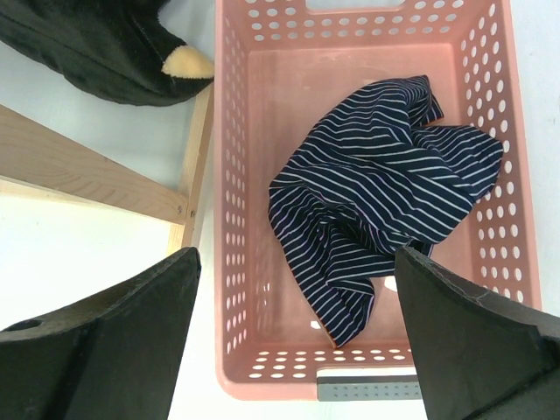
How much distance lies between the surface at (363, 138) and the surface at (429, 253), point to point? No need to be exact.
approx. 9 centimeters

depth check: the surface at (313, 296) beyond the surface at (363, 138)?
yes

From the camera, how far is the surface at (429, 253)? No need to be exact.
approx. 25 centimeters

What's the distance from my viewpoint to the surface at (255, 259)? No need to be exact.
approx. 33 centimeters

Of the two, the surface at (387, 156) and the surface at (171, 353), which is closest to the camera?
the surface at (171, 353)

